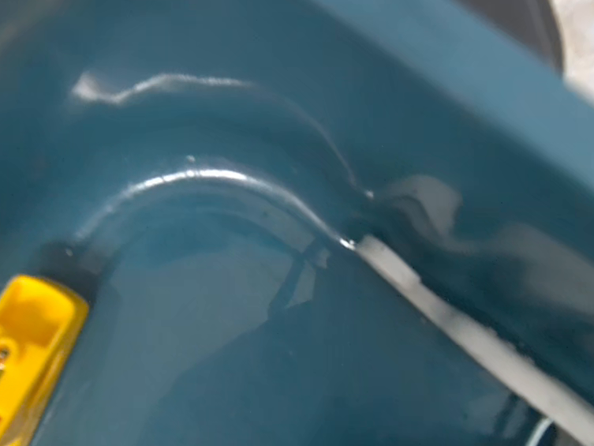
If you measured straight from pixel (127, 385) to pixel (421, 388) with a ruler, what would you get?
6 cm.
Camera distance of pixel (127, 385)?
11 cm.
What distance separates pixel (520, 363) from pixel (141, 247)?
8 cm.
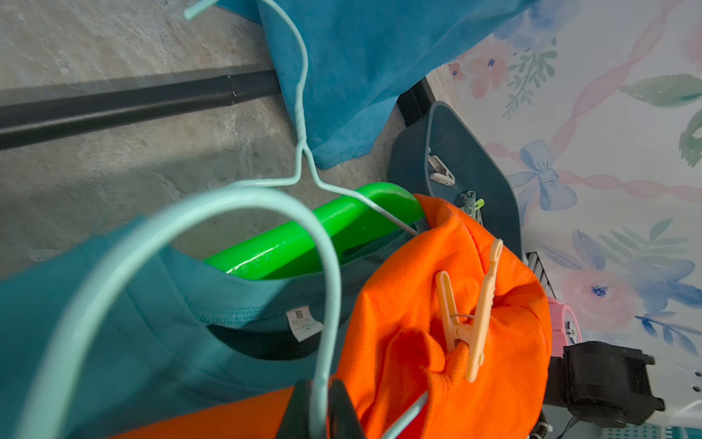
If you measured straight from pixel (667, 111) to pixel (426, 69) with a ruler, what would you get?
52 cm.
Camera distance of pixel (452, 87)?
61 cm.
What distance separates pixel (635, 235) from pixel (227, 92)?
74 cm.
